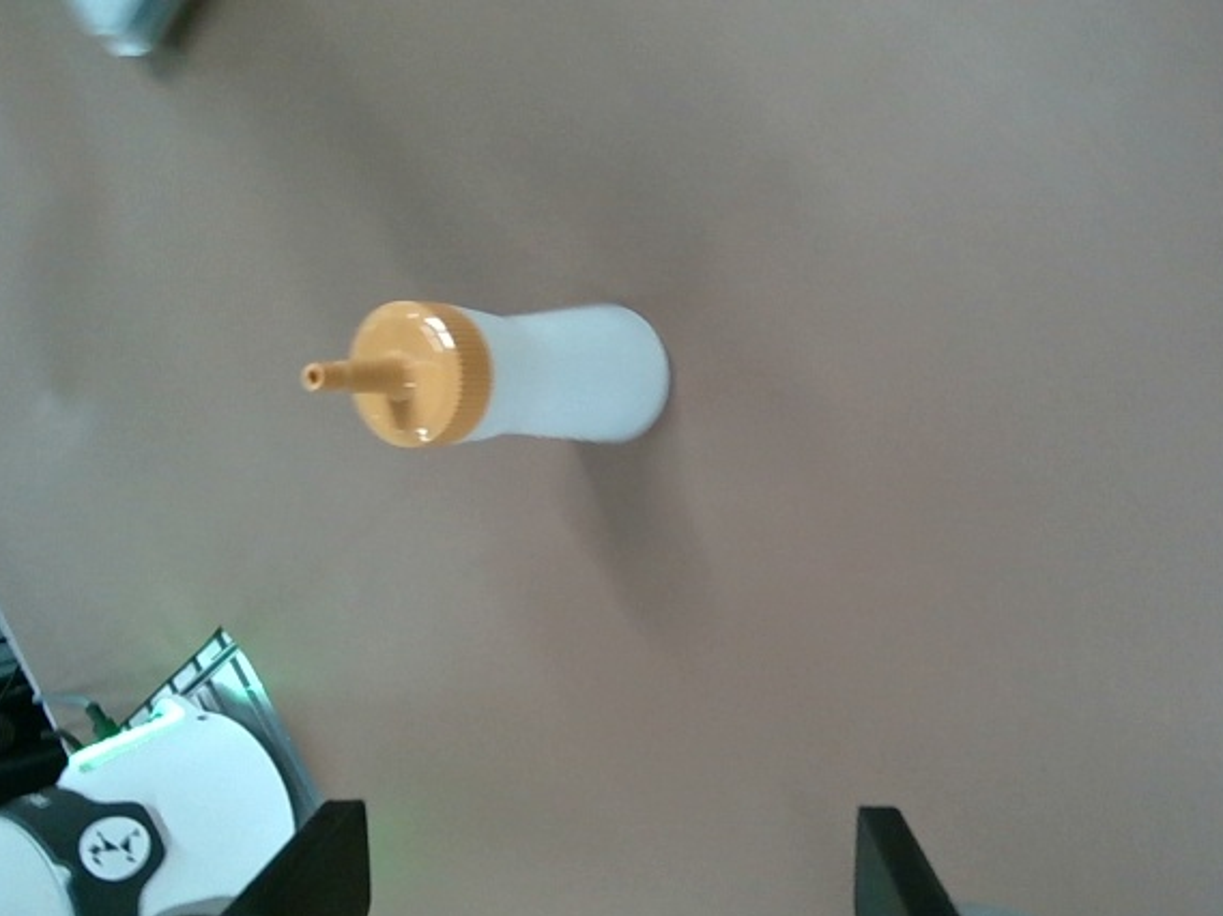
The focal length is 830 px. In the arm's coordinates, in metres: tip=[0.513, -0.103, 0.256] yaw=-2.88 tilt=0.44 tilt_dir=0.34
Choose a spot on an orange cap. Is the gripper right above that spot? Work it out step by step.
Orange cap: pixel (418, 366)
Spot straight below the gripper: (877, 569)
Gap right in the image ≈ -0.133 m
Gap up in the image ≈ 0.095 m
Image right, in the arm's axes = (cos(yaw), sin(yaw)) = (cos(-2.88), sin(-2.88)) = (-0.966, -0.259)
Image up, in the arm's axes = (-sin(yaw), cos(yaw)) = (0.259, -0.966)
Move = gap right × image right + gap up × image up = -0.133 × (-0.966, -0.259) + 0.095 × (0.259, -0.966) = (0.153, -0.057) m
Goal = tip + move = (0.513, -0.103) + (0.153, -0.057) = (0.666, -0.160) m
Length of the move = √(0.153² + (-0.057)²) = 0.163 m
Lined up (within 0.02 m)? 0.163 ≥ 0.02, so no
